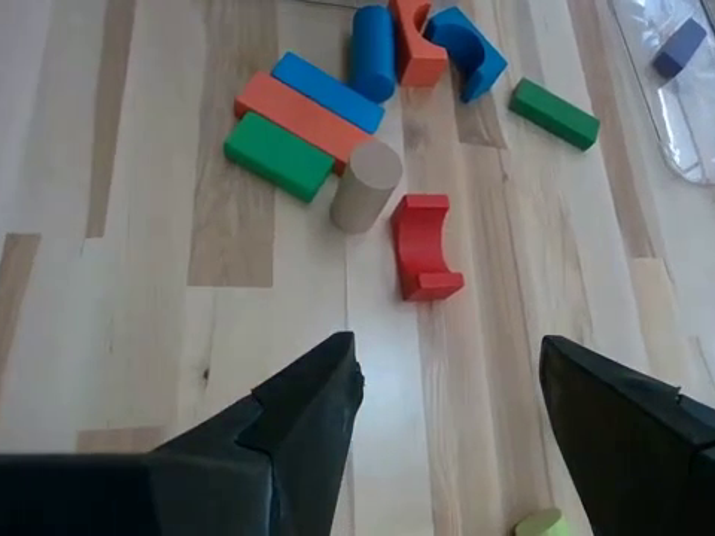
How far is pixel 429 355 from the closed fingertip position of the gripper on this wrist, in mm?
191

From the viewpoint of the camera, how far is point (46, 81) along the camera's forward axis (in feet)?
0.982

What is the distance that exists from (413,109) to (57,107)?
8.77 inches

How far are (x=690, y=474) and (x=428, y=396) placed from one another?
23.7 cm

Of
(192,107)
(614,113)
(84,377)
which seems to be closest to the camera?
(84,377)

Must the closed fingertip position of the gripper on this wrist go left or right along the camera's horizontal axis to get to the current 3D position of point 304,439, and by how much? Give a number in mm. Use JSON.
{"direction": "left", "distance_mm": 30}

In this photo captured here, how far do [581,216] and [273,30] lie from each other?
0.871ft

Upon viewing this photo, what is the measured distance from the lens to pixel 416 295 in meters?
0.291

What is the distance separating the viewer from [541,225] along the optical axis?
0.345m

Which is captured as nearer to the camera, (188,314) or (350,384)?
(350,384)

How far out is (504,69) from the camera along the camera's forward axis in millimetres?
352

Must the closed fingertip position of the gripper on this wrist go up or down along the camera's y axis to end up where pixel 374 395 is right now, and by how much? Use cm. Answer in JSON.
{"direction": "down", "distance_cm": 5.4}

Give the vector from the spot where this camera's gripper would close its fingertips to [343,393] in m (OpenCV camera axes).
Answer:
(-0.025, 0.005, -0.012)

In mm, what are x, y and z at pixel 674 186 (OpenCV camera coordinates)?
(275, -71, 390)

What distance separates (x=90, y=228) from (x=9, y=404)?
0.308ft

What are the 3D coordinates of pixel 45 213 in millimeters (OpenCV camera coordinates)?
(-165, -29, 274)

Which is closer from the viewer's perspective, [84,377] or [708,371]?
[84,377]

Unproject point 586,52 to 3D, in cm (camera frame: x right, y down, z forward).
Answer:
(20.9, -19.8, 42.1)

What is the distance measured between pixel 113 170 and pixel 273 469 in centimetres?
27.2

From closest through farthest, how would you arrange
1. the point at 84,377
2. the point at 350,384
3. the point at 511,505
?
the point at 350,384, the point at 84,377, the point at 511,505

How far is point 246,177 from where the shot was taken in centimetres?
30.7

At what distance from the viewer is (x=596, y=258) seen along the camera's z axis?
34.7 centimetres

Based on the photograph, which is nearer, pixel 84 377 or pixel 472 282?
pixel 84 377

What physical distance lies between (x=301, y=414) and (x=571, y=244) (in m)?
0.323

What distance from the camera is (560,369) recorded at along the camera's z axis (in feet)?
0.302

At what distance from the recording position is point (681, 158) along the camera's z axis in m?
0.405

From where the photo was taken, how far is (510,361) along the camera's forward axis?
0.304 m
